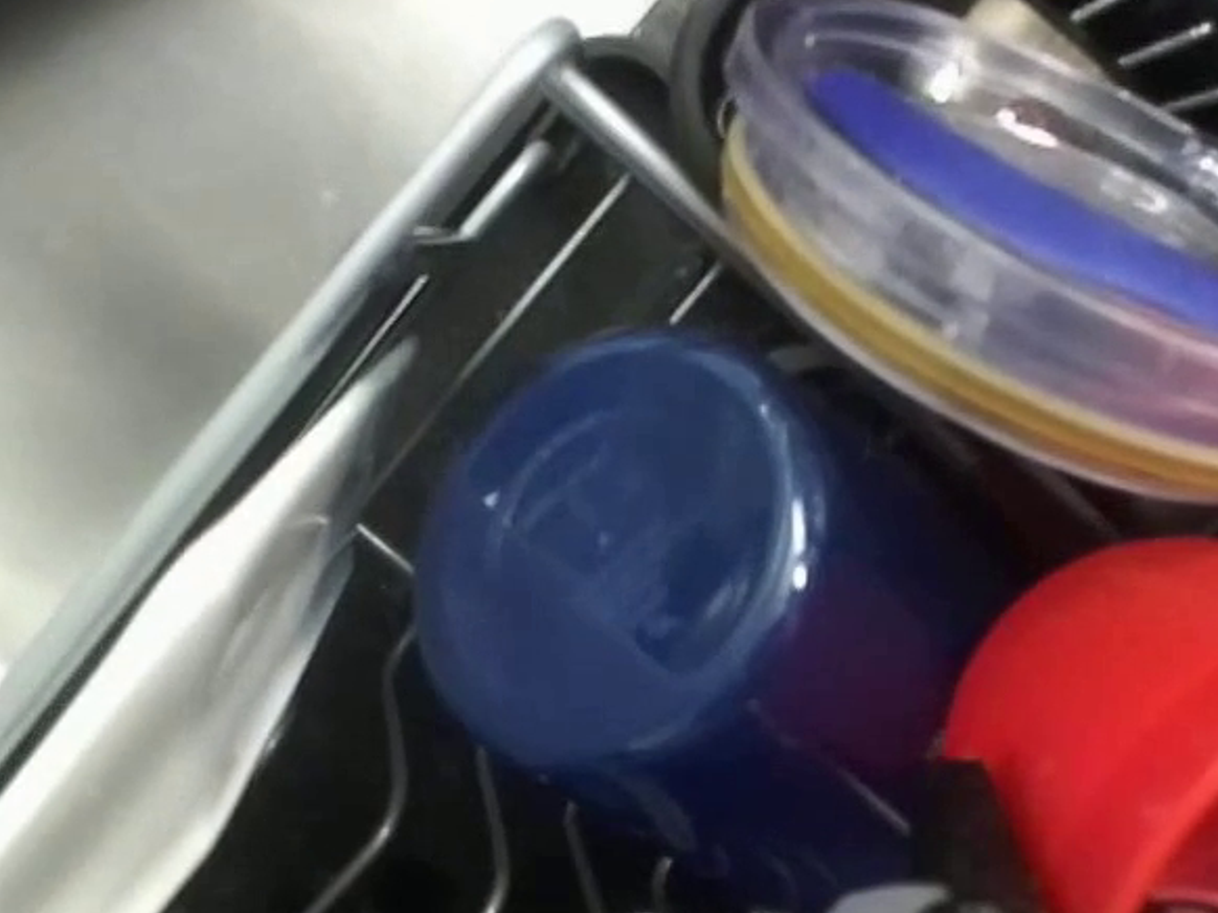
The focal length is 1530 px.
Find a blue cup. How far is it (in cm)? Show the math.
Pixel: (712, 595)
Edges: (596, 811), (829, 419)
Size in pixels = sqrt((829 - 596)^2 + (811 - 419)^2) = 456 px
True size ≈ 5.6 cm
Distance from the camera = focal length * true size / size in pixels = 1530 * 5.6 / 456 = 18.8 cm
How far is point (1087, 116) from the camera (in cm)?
19.3
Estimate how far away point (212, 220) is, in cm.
46.6
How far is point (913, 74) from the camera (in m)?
0.19
